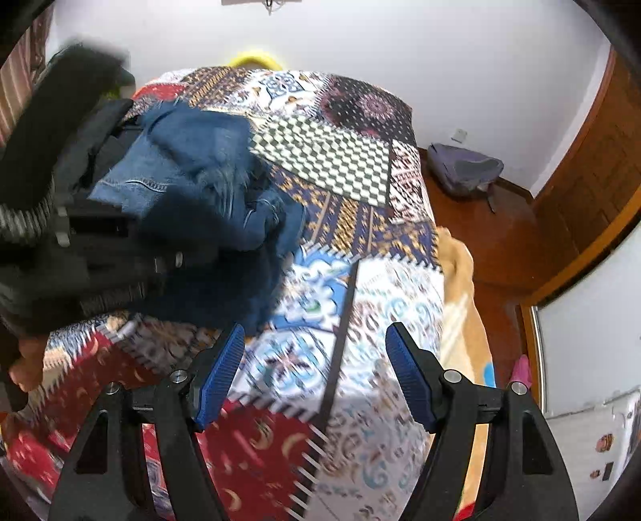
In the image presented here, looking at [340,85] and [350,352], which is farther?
[340,85]

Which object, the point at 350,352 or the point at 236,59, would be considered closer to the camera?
the point at 350,352

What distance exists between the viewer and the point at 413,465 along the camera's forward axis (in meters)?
0.109

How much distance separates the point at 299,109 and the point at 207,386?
0.546 metres

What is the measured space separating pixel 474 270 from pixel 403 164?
0.828m

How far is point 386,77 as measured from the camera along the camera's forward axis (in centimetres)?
98.5

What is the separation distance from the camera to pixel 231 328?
0.103 m

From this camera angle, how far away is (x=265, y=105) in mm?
455

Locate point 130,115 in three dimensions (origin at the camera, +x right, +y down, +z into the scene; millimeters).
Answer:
(-422, -345, 372)

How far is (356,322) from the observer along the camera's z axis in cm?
19.3

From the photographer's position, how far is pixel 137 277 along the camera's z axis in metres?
0.083

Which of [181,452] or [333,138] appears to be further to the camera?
[333,138]

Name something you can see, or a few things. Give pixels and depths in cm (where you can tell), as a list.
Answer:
- bedspread (361, 305): 20.7 cm
- jeans (208, 172)
- tan blanket (461, 273): 26.5 cm
- grey backpack (465, 168): 105.8 cm

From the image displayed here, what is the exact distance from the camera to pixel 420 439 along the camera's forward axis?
0.122 m

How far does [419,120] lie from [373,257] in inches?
53.50

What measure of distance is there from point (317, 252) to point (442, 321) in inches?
6.40

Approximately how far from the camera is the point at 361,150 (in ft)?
1.453

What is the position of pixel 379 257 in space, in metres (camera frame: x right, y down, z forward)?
(0.070, -0.008, 0.258)
